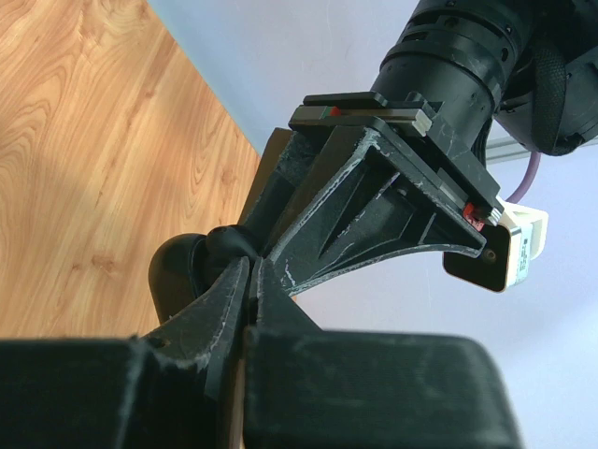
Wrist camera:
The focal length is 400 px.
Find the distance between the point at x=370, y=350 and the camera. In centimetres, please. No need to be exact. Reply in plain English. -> Looking through the camera, the point at x=370, y=350 is about 3 cm away.
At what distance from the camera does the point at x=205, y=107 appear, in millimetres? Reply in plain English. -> The estimated depth of the point at x=205, y=107 from the camera is 566 mm.
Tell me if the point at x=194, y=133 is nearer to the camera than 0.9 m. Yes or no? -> Yes
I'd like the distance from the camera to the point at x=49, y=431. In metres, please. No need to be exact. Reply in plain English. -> The point at x=49, y=431 has a depth from the camera of 0.03 m.
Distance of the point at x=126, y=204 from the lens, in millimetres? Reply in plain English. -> The distance from the camera to the point at x=126, y=204 is 399 mm.
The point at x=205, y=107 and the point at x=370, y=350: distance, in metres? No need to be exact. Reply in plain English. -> From the point at x=205, y=107 to the point at x=370, y=350 it is 0.58 m.
